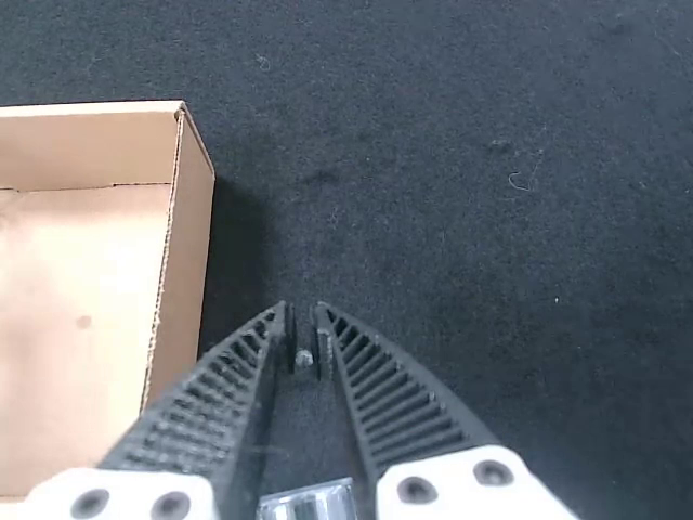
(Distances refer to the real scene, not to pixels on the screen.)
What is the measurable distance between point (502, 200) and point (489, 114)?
5.1 cm

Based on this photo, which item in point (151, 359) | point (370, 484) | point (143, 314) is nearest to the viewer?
point (370, 484)

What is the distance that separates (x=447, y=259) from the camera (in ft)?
0.718

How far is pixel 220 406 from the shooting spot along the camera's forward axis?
0.319 feet

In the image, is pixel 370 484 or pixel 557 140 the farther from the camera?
pixel 557 140

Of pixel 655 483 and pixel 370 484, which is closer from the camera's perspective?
pixel 370 484

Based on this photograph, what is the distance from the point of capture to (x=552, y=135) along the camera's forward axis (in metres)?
0.244

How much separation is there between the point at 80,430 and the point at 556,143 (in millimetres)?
247

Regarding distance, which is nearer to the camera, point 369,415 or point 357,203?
point 369,415

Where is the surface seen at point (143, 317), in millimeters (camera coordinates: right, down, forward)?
(-85, 27, 214)

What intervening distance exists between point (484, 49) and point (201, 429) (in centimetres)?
25.3

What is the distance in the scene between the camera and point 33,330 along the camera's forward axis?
0.706 feet

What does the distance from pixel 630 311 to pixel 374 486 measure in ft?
0.559

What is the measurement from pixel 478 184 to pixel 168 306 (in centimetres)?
15.0

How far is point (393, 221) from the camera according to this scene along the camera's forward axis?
0.749 ft

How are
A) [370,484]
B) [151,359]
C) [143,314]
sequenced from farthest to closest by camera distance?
[143,314]
[151,359]
[370,484]

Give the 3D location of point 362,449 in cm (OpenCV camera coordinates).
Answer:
(0.4, 3.4, 8.7)

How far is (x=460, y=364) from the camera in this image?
0.653 ft

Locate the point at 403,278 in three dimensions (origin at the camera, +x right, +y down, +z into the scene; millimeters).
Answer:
(28, 10, 216)

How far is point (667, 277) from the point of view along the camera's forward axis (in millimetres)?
210

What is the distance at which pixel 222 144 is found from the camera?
25.3cm

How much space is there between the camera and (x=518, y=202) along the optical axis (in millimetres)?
229

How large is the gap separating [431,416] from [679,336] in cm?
16.0
